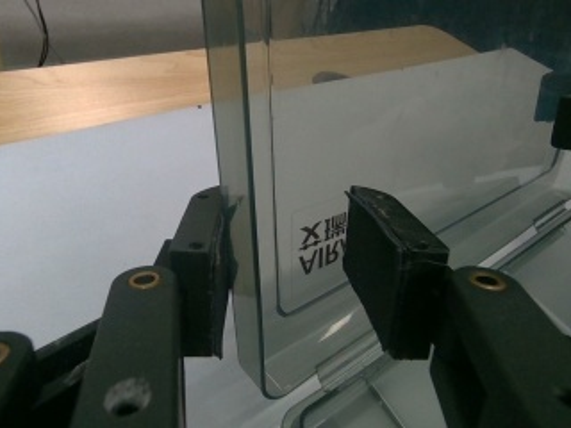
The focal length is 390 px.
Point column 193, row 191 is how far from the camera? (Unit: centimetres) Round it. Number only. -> 19
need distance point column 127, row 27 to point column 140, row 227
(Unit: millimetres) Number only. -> 1639
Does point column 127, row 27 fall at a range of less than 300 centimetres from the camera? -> Yes
